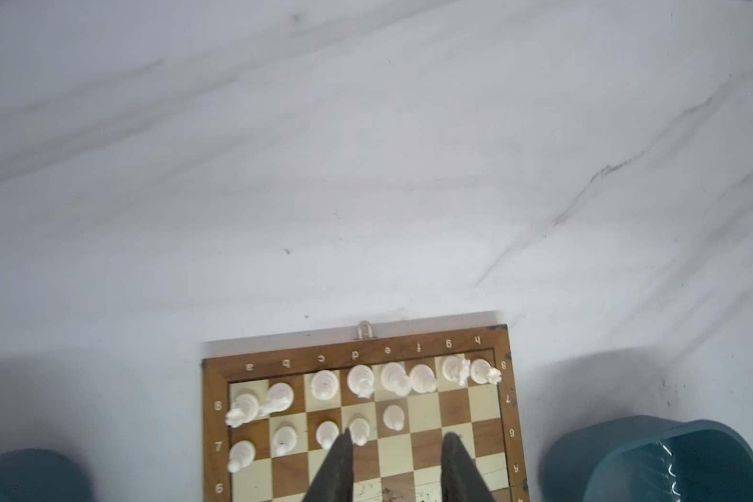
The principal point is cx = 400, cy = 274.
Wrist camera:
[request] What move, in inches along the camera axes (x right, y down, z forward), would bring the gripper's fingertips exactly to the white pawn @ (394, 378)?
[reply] [-0.1, 1.0, 5.9]
